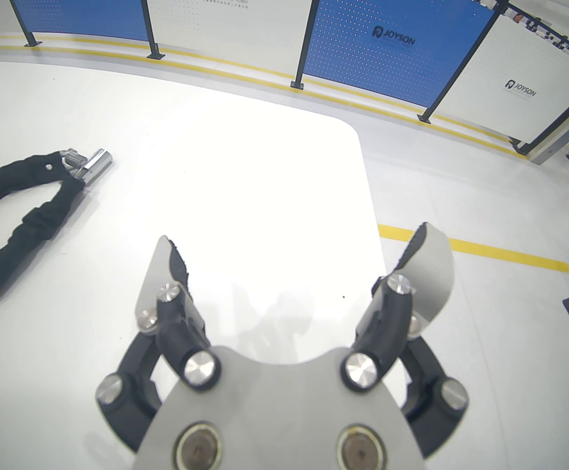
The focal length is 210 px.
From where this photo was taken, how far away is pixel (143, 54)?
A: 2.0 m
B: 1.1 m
A

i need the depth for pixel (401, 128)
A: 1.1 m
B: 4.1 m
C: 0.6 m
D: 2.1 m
D

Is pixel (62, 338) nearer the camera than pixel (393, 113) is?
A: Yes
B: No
A

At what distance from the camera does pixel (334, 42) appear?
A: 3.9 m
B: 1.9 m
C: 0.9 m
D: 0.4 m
B

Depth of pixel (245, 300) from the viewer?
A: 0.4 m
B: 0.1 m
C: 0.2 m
C

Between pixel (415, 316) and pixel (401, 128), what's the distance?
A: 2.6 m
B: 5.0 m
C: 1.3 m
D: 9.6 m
A

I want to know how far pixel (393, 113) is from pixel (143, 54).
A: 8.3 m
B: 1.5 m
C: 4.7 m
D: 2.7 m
D

